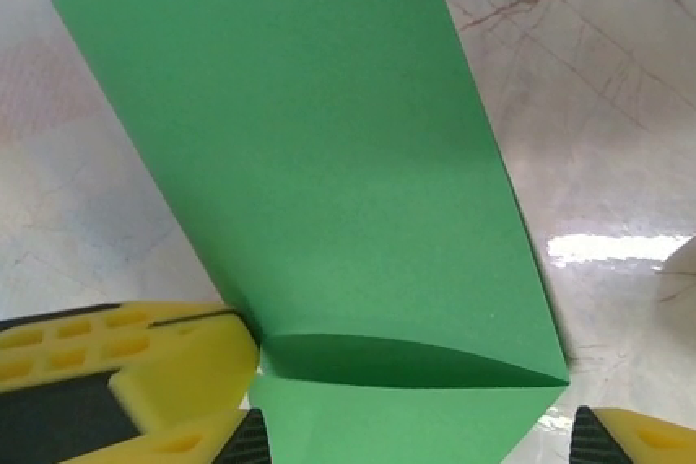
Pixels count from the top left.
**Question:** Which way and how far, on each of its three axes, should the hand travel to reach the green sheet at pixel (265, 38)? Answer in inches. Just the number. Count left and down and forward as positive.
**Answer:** [+1.2, -1.8, +2.2]

